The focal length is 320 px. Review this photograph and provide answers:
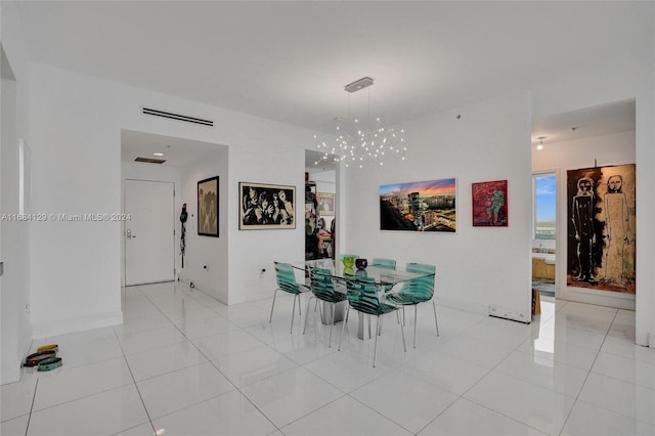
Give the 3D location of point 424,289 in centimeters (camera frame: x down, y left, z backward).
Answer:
(77, -105, -351)

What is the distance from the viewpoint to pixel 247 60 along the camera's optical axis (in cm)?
332

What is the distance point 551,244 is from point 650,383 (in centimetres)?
524

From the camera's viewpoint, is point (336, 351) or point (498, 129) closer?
point (336, 351)

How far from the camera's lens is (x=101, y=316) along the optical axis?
3.76 m

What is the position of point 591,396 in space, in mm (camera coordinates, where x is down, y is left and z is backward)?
(1288, -1900, -2324)

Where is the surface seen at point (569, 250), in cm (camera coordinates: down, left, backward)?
(52, -390, -520)

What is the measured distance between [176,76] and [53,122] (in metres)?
1.39

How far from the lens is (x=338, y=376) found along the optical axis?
2.63m

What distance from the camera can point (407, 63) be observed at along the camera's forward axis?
3.35 metres

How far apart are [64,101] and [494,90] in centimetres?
505

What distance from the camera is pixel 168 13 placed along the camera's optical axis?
258 cm

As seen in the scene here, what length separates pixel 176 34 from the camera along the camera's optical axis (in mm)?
2855

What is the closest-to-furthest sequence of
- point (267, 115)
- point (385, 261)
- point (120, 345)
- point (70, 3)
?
point (70, 3) → point (120, 345) → point (385, 261) → point (267, 115)

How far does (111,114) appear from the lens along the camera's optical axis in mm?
3834

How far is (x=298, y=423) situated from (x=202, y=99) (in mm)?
4072

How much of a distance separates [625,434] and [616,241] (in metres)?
3.95

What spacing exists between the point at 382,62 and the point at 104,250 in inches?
149

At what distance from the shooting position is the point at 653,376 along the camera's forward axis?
2639mm

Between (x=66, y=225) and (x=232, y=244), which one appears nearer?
(x=66, y=225)

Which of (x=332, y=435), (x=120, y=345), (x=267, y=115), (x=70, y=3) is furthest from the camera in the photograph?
(x=267, y=115)

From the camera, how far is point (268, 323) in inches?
155

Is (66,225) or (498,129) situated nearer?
(66,225)
